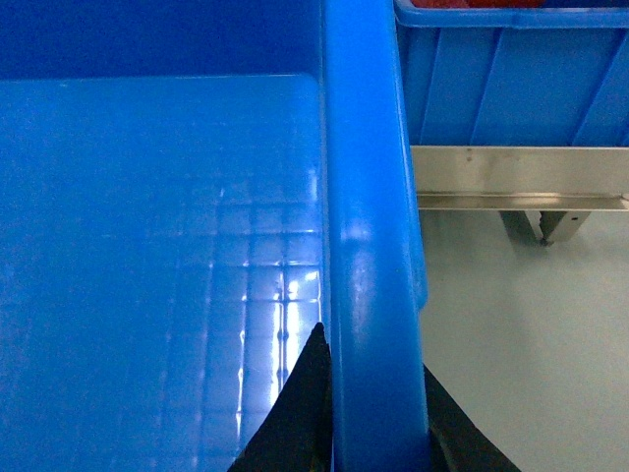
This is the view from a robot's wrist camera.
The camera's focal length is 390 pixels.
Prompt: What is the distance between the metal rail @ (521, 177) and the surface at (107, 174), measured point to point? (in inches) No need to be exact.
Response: 20 in

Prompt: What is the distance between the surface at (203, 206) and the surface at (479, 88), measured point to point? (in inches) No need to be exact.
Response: 14 in

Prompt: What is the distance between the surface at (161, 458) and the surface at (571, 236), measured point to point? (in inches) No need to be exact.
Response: 35 in

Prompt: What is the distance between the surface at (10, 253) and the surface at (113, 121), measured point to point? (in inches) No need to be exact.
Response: 4 in

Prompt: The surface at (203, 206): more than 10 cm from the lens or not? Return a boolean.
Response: true

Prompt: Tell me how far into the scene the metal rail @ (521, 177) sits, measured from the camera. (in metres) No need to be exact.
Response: 0.54 m

